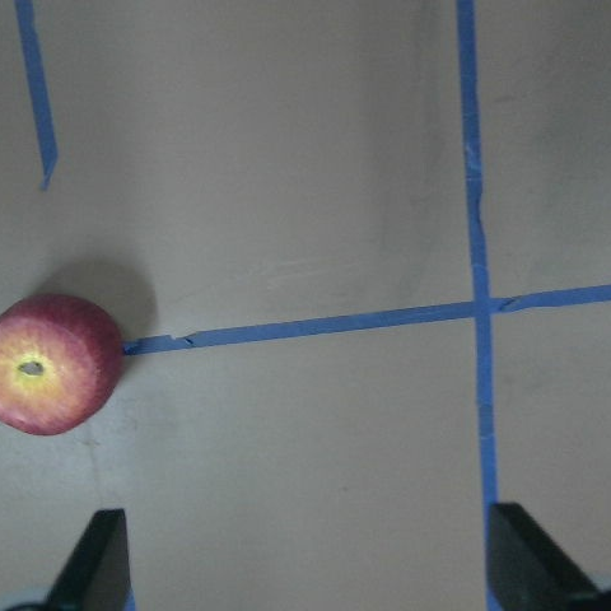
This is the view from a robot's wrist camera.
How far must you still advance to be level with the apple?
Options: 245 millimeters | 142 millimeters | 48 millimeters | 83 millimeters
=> 142 millimeters
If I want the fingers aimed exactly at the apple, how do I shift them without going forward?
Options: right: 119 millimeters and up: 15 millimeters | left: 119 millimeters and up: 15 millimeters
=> left: 119 millimeters and up: 15 millimeters
